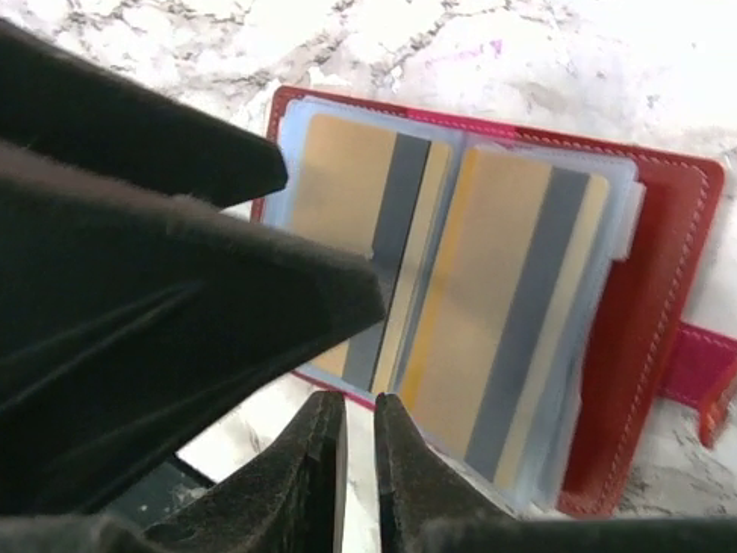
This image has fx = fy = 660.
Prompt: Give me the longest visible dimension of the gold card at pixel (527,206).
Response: Approximately 8.5cm.

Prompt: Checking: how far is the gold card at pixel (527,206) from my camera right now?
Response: Roughly 17.6cm from the viewpoint.

